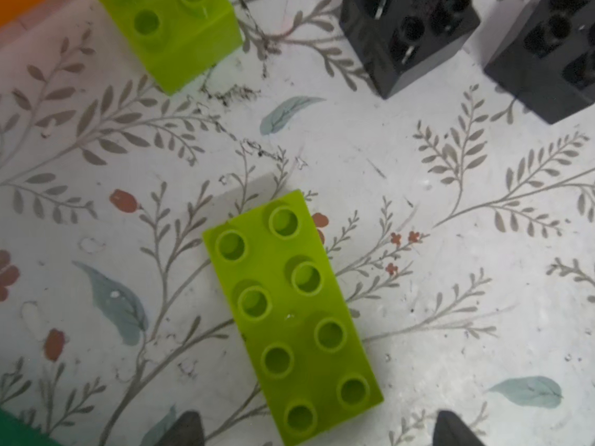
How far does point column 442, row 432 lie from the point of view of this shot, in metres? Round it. I'd estimate 0.08 metres.
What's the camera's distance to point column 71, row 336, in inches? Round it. Roughly 5 inches from the viewpoint.
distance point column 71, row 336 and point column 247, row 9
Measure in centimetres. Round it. I get 12 centimetres.
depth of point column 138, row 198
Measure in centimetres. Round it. Point column 138, row 198 sits about 12 centimetres away.
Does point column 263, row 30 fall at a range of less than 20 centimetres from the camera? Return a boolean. true
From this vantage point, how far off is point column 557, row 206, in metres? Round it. Estimated at 0.12 metres.
